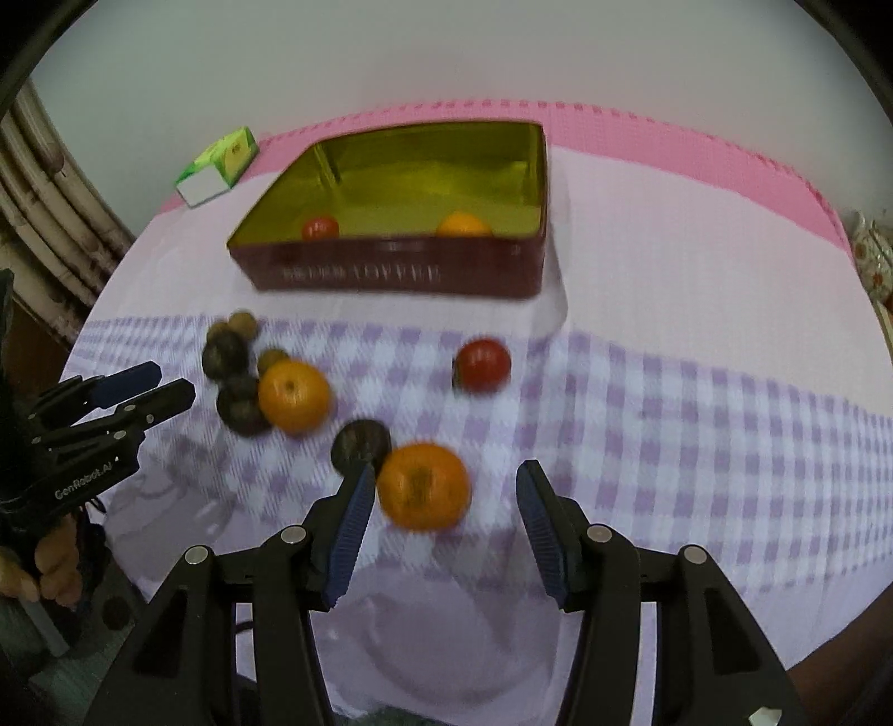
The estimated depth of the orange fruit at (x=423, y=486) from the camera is 5 inches.
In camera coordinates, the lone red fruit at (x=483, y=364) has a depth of 7 inches.
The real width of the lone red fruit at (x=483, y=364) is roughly 1 inch.
